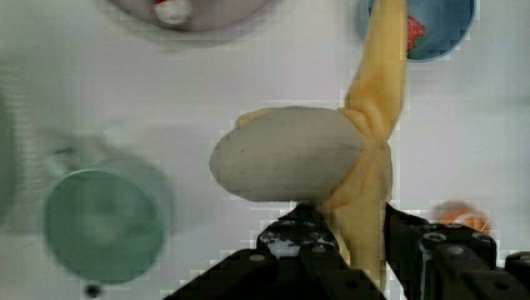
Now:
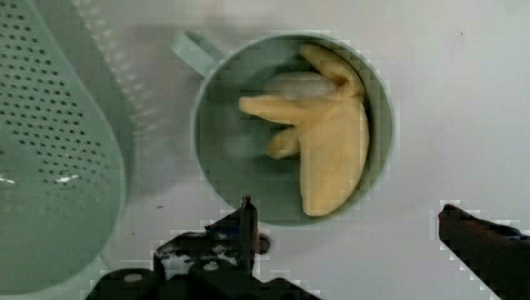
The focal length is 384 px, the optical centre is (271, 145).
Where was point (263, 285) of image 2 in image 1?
on the gripper
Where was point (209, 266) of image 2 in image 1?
on the gripper
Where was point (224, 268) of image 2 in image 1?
on the gripper
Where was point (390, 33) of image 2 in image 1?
out of view
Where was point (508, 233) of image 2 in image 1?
on the gripper
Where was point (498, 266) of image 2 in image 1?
on the gripper
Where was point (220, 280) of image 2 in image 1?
on the gripper
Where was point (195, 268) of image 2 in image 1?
on the gripper
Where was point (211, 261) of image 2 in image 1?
on the gripper
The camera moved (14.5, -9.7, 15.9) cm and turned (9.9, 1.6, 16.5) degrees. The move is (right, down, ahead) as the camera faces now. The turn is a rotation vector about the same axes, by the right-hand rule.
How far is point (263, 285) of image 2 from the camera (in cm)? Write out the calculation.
In image 1: it moves with the camera, so can't triangulate
Depth ~ 8.4 cm
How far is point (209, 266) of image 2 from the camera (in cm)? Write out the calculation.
In image 1: it moves with the camera, so can't triangulate
Depth ~ 9.8 cm
